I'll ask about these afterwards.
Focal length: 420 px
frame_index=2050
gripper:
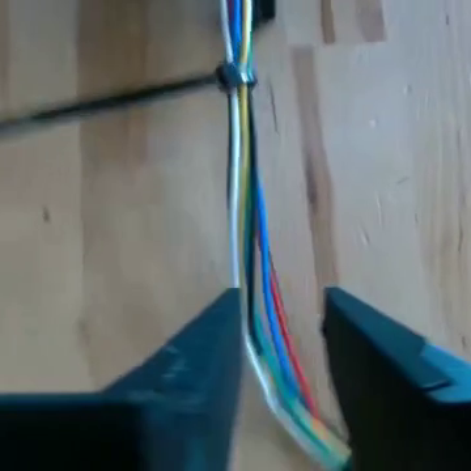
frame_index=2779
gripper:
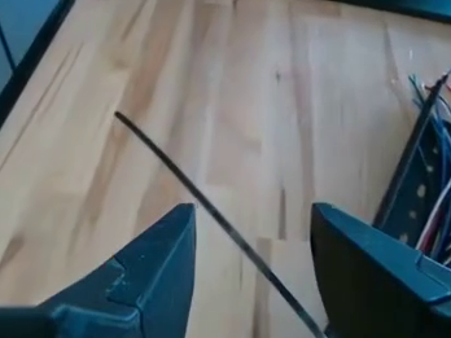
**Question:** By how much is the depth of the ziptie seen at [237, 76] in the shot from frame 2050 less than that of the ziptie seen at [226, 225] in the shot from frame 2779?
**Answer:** 13.3 cm

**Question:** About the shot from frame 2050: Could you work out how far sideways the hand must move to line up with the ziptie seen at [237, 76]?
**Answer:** left by 1.4 cm

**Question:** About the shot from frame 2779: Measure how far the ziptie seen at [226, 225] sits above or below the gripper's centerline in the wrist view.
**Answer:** down by 10.4 cm

